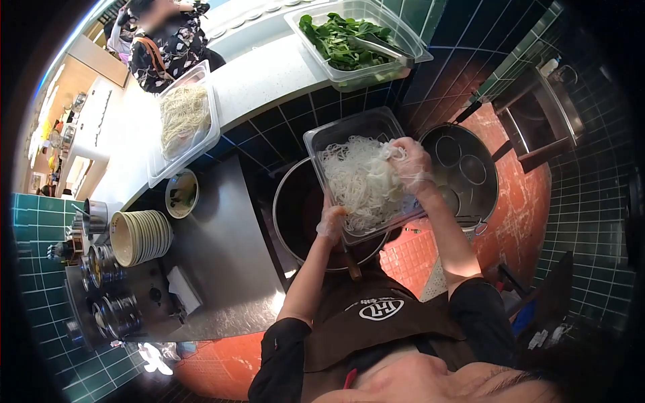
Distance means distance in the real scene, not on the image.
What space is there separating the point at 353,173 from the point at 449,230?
295mm

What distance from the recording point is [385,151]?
1.263ft

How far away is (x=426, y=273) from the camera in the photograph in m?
1.29

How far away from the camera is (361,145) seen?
0.57m

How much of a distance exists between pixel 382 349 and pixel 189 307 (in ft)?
2.29

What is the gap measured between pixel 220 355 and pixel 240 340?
13.19 inches

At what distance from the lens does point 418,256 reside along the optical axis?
51.16 inches

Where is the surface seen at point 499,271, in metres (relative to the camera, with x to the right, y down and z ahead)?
(1.407, 0.444, 1.186)

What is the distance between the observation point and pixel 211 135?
374mm

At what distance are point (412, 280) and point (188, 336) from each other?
53.49 inches

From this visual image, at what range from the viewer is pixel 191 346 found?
3.486 ft

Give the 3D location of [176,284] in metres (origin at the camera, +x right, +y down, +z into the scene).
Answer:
(-0.555, 0.251, 0.582)

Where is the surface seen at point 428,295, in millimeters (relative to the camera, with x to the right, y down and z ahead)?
(732, 559, 1267)

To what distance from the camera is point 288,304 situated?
42.6cm

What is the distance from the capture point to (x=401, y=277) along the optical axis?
1.30 metres

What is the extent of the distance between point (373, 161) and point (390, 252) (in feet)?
3.27

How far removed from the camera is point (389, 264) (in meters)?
1.31
